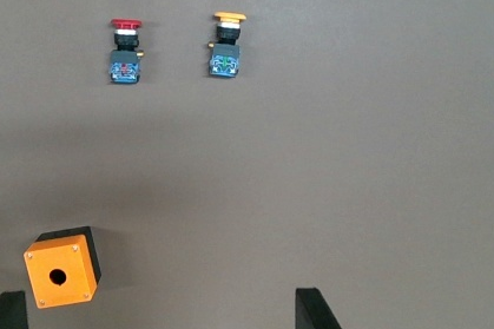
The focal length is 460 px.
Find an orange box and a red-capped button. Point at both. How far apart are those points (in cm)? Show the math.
Orange box: pixel (61, 260), depth ≈ 56.7 cm
Red-capped button: pixel (122, 22), depth ≈ 55.1 cm
Gap across the image ≈ 30.1 cm
Depth gap = 56.7 − 55.1 = 1.6 cm
Distance = √(gap across the image² + depth gap²) = √(30.1² + 1.6²) = 30.1 cm
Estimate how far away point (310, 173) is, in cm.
60.9
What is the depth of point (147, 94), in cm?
59.4
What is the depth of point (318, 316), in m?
0.127
